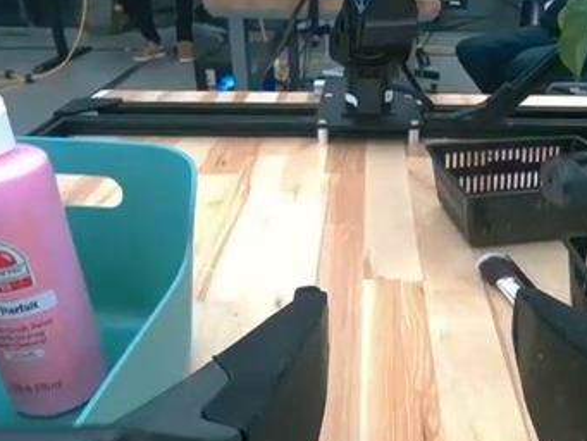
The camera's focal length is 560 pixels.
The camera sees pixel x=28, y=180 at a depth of 10 inches.
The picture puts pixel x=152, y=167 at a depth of 13 inches.
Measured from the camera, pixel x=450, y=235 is 18 inches away.
